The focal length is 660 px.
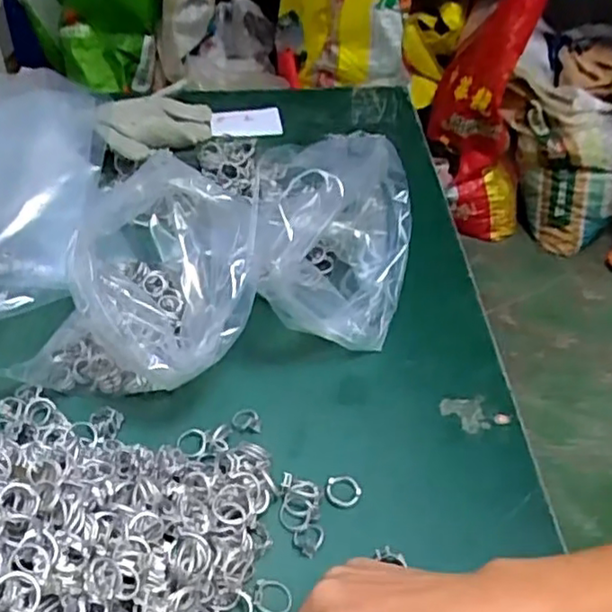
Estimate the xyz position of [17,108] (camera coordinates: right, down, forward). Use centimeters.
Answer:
(-26.4, -17.9, 60.5)

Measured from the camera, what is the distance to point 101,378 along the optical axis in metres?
0.45

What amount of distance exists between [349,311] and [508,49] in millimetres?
1258

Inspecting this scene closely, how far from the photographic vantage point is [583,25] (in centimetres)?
192.6

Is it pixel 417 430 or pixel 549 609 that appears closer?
pixel 549 609

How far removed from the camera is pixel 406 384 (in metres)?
0.49

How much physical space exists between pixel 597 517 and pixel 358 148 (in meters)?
1.04

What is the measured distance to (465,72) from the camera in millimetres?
1676

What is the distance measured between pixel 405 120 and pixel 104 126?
13.10 inches

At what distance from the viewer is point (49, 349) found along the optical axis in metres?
0.47

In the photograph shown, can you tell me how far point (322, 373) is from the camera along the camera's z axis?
1.587ft

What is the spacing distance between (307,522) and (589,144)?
1603 millimetres

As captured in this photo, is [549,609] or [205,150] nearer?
[549,609]

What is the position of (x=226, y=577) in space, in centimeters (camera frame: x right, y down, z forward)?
(-4.2, 14.6, 34.1)

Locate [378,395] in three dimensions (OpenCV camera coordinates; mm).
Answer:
(51, 65, 477)

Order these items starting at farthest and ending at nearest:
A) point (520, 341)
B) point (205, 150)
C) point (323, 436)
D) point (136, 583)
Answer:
point (520, 341), point (205, 150), point (323, 436), point (136, 583)

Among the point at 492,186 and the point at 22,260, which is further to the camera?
the point at 492,186

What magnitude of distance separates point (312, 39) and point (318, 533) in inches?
55.18

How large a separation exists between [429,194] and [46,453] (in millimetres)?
423

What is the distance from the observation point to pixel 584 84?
5.828 feet

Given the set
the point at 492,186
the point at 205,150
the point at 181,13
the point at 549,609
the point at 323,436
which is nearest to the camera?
the point at 549,609

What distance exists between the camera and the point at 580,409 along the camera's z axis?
1.47 meters

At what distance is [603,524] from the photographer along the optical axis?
1.24 meters
